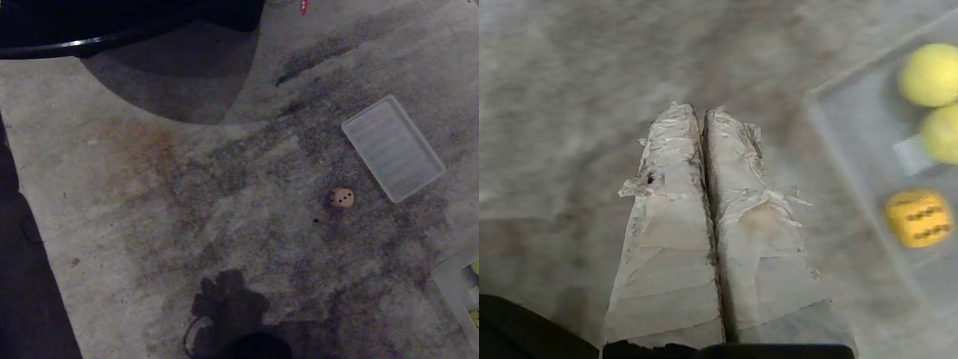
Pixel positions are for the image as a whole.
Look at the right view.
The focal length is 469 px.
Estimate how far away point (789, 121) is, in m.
0.534
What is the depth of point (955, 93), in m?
0.469
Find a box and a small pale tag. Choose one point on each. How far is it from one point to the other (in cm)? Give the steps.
Box: at (847, 119), depth: about 53.0 cm
Small pale tag: at (911, 153), depth: about 52.8 cm
Difference across the image: about 8.2 cm
Depth difference = 53.0 - 52.8 = 0.2 cm
Straight-line distance = sqrt(difference across the image^2 + depth difference^2) = sqrt(8.2^2 + 0.2^2) = 8.2 cm
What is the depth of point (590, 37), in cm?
54.1
